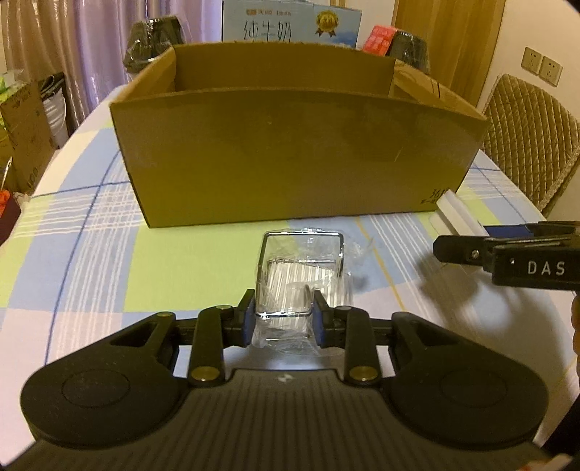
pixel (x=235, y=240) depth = 23.6 cm
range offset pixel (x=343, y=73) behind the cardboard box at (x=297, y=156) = 14.2 cm
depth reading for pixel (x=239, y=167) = 20.2 cm
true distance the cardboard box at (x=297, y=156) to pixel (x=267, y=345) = 13.7 cm
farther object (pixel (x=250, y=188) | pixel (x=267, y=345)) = pixel (x=250, y=188)
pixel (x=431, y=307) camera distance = 19.9 cm
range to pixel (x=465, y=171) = 24.6 cm
